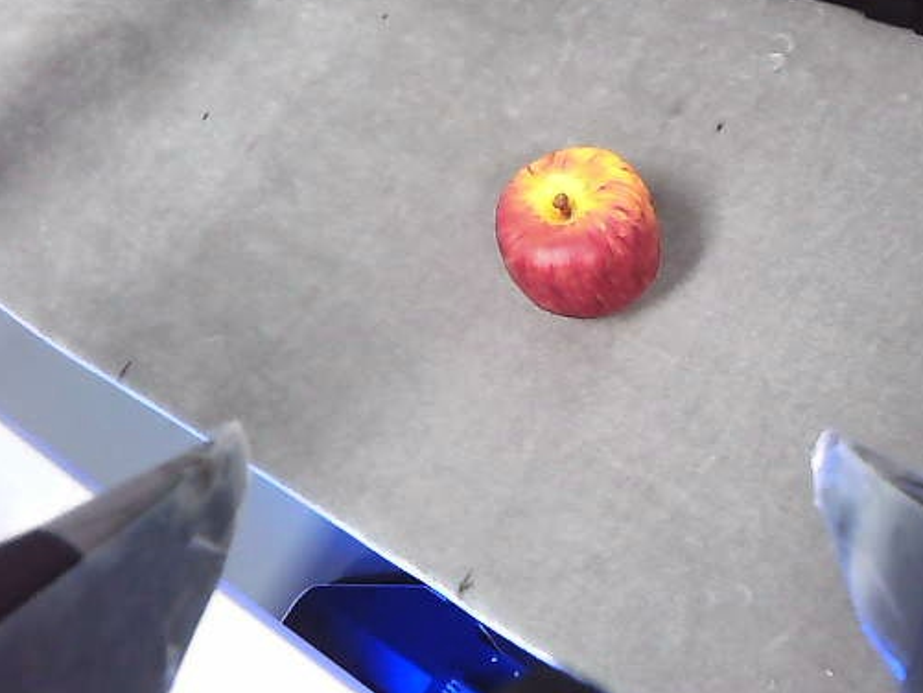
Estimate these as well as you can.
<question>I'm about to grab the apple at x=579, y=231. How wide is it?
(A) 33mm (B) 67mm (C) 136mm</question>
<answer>B</answer>
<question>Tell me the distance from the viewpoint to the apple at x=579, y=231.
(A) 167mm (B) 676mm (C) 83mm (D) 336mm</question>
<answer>D</answer>
